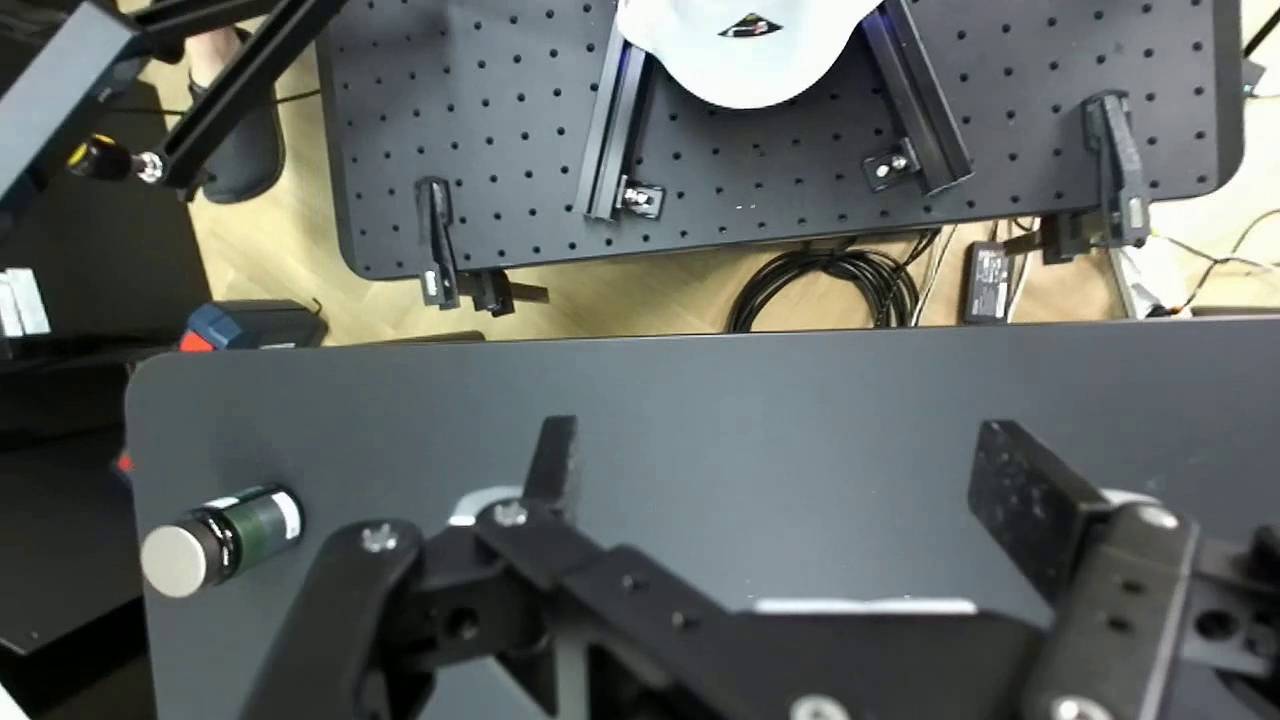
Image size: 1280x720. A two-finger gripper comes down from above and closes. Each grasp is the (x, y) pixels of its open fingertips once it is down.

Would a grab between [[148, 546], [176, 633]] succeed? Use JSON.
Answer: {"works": false, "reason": "misses"}

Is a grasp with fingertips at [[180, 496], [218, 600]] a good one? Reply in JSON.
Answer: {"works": true}

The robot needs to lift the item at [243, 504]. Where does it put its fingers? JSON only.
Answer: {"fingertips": [[179, 504], [222, 596]]}

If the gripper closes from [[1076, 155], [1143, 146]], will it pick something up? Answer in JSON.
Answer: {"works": true}

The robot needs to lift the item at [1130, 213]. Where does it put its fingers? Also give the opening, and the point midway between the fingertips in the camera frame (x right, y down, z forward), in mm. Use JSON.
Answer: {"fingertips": [[1069, 178], [1155, 163]], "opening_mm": 55, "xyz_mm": [326, -134, 512]}

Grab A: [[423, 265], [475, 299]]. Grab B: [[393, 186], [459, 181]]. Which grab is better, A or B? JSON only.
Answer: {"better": "A", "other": "slips"}

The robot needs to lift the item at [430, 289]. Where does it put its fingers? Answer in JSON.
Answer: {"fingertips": [[413, 251], [466, 243]]}

